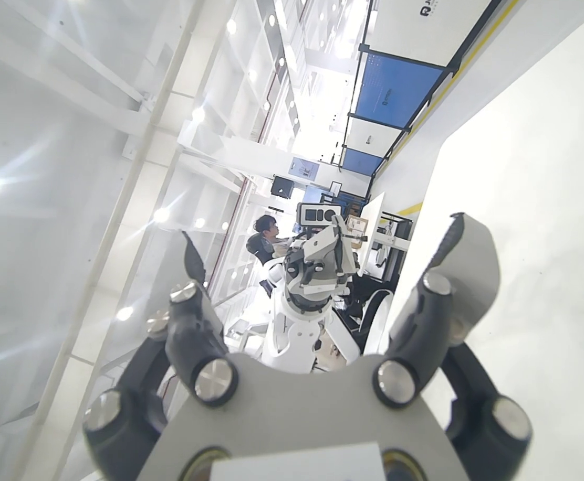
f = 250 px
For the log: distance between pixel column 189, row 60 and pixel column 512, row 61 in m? Straight line: 4.66 metres.
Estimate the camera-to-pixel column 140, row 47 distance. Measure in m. The camera is 3.48 metres from pixel column 140, row 47.
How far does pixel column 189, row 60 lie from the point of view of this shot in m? 4.02 metres, roughly.
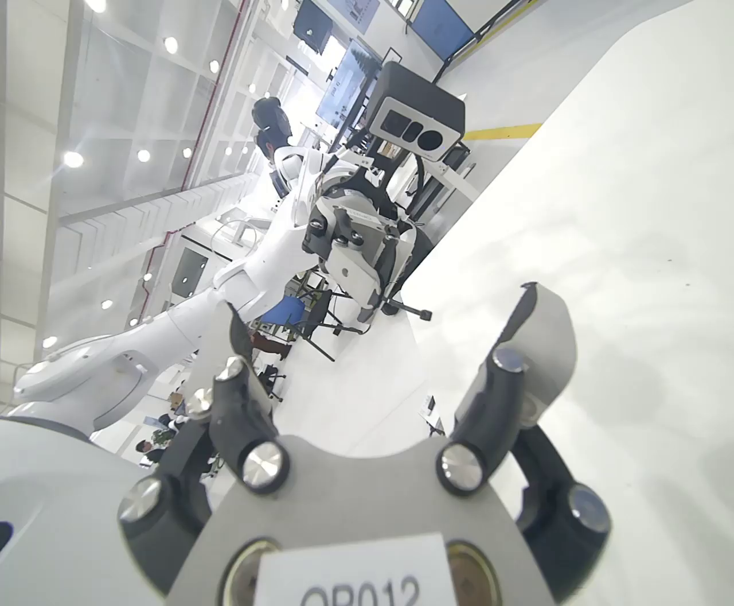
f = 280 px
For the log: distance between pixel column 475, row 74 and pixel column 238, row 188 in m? Straight line: 4.81 metres.
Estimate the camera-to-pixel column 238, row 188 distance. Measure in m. The camera is 5.52 metres from pixel column 238, row 188.
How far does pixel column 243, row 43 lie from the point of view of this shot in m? 4.19 metres, roughly.
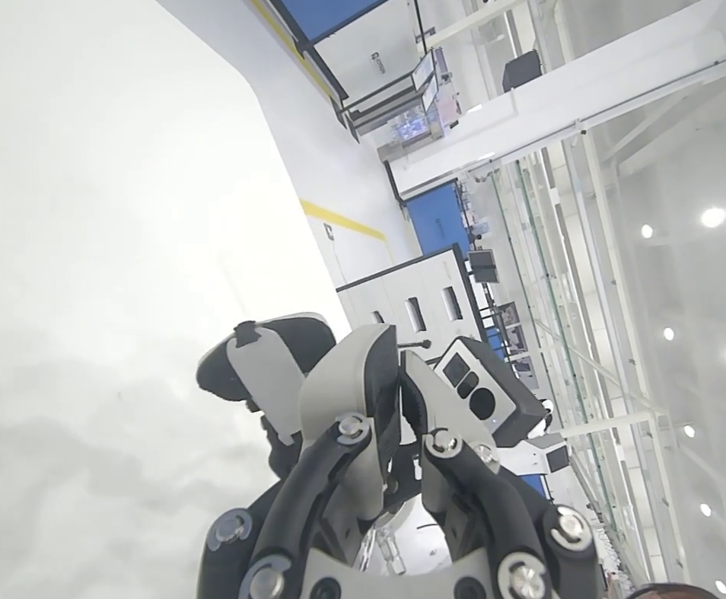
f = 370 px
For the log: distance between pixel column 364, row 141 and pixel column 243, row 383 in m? Straight line: 4.11 metres.
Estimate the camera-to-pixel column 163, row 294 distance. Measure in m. The camera is 0.31 metres from pixel column 163, row 294.
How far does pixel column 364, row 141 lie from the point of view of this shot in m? 3.89 metres, roughly.
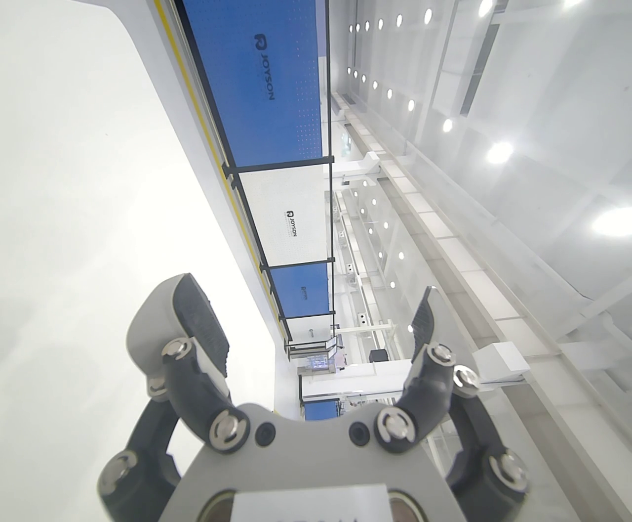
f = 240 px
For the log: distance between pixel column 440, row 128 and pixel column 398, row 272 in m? Straight line: 3.34 metres.
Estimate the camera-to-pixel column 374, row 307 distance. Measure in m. The camera is 6.24 metres from pixel column 374, row 307.
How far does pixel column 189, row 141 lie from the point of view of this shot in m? 1.64 metres, roughly.
